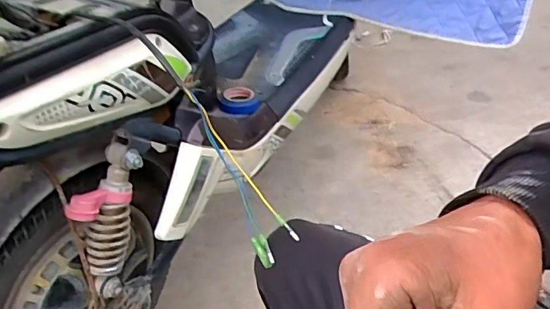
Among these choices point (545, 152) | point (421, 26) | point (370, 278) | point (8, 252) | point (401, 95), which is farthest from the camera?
point (401, 95)

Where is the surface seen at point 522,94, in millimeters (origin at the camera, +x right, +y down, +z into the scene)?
(668, -163, 1268)

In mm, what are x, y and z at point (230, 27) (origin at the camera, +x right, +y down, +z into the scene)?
(-95, -269, 993)

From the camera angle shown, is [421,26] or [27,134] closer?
[27,134]

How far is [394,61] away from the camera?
143.1cm

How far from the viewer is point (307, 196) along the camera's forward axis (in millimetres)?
1059

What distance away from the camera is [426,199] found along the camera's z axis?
3.358 ft

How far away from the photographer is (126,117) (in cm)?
51.8

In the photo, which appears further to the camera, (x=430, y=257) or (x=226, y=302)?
(x=226, y=302)

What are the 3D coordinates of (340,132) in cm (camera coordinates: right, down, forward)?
(16.9, -5.6, 120.5)

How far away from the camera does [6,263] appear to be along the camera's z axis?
50.2 cm

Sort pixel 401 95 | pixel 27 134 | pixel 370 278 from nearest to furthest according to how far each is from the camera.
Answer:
1. pixel 370 278
2. pixel 27 134
3. pixel 401 95

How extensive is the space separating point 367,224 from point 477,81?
0.603 meters

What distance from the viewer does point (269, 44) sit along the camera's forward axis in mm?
922

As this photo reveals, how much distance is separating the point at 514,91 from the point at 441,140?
282mm

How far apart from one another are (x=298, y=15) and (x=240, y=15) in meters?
0.126

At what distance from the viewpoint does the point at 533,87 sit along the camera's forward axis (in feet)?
4.329

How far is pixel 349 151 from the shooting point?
3.784ft

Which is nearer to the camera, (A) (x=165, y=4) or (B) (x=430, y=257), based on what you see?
(B) (x=430, y=257)

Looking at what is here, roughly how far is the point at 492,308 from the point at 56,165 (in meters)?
0.474

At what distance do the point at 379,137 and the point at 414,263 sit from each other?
0.998 m

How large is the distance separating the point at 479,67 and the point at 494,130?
27.2 cm

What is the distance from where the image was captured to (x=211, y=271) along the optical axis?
0.930 metres
